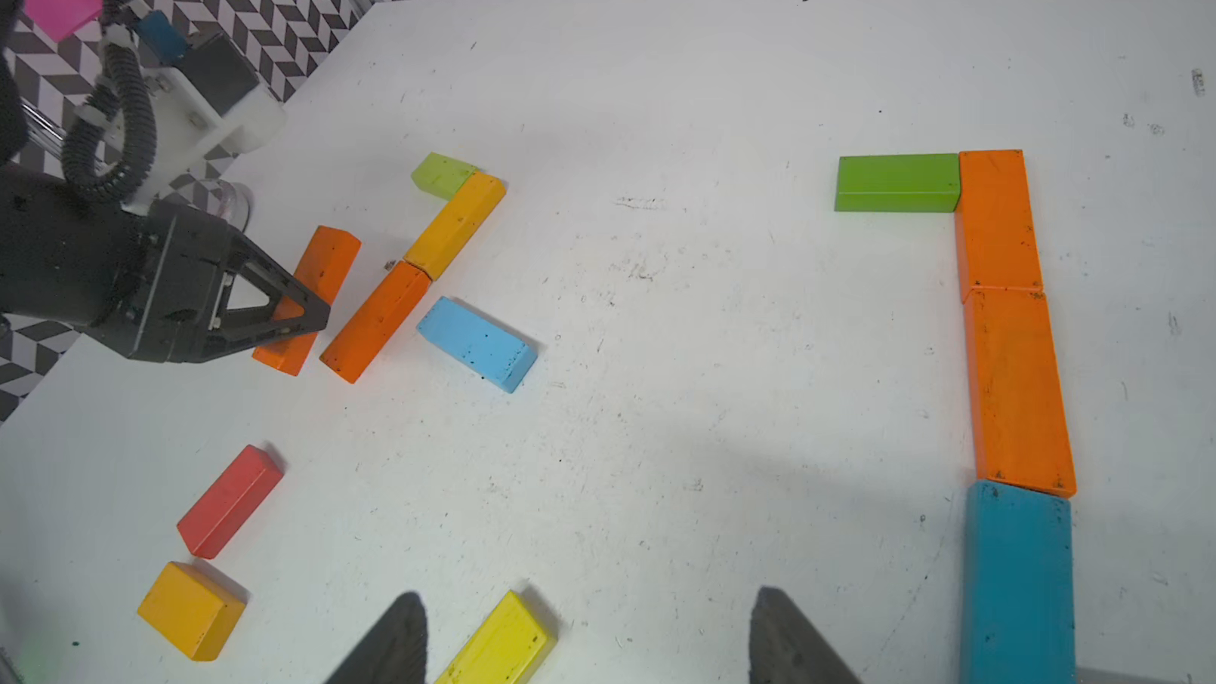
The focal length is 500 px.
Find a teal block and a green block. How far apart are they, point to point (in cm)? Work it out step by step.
Teal block: at (1015, 610), depth ≈ 17.8 cm
Green block: at (895, 183), depth ≈ 28.1 cm
Gap in the image plane ≈ 17.0 cm
Depth gap = 28.1 - 17.8 = 10.3 cm
Straight-line distance = √(gap in the image plane² + depth gap²) = √(17.0² + 10.3²) = 19.9 cm
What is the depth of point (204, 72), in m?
0.23
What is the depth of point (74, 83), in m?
0.52
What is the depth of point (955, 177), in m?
0.27
